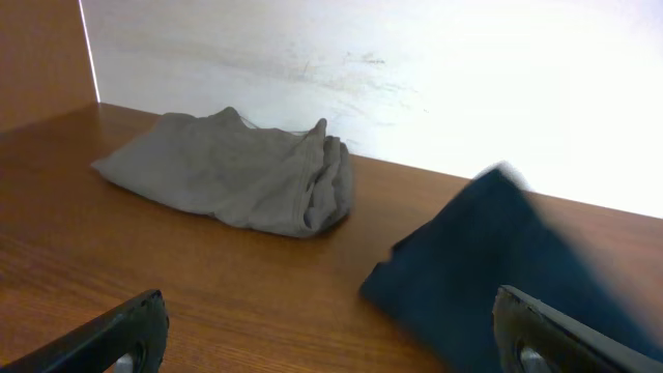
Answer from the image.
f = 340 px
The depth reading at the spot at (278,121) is 63 centimeters.
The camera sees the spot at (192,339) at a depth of 27 centimeters.
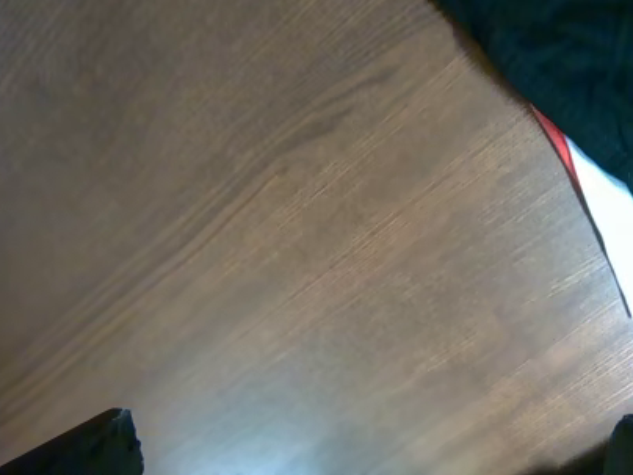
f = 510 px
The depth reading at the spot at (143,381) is 44 centimeters.
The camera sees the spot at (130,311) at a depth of 42 centimeters.
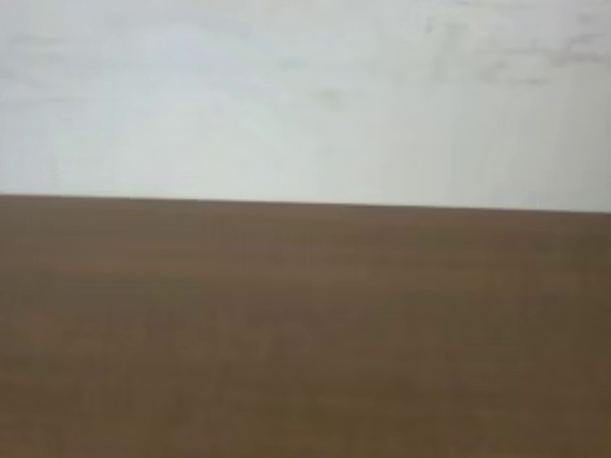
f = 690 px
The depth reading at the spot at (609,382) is 39 centimeters.
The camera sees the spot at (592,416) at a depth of 36 centimeters.
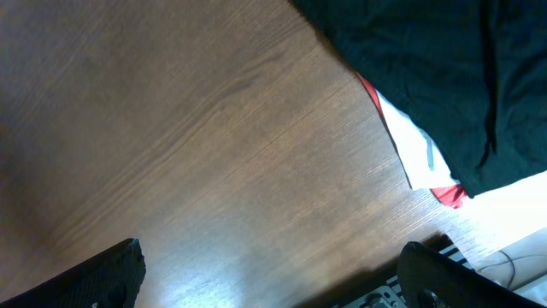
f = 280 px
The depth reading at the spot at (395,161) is 35 centimeters.
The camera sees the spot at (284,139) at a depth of 36 centimeters.
